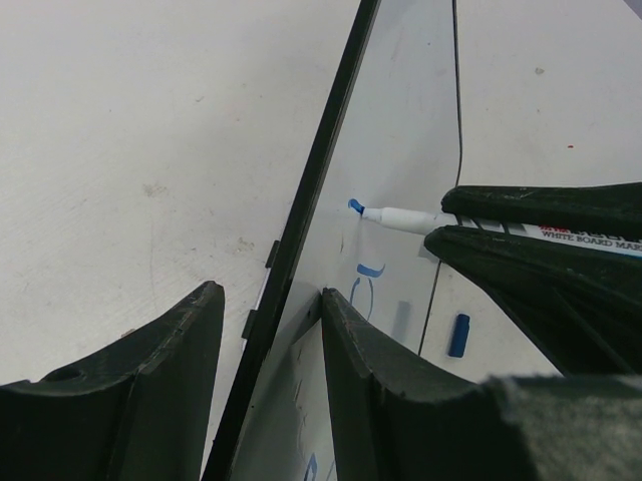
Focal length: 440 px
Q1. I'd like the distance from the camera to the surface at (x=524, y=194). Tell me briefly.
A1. The surface at (x=524, y=194) sits about 14.4 centimeters away.

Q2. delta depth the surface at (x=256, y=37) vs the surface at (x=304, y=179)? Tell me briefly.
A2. The surface at (x=256, y=37) is 31.7 centimeters farther back.

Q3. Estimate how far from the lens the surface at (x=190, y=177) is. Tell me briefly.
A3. The surface at (x=190, y=177) sits about 40.0 centimeters away.

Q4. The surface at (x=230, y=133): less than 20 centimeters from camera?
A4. nope

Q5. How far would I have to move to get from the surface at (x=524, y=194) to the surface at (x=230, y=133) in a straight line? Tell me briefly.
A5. I'd say 32.9 centimeters.

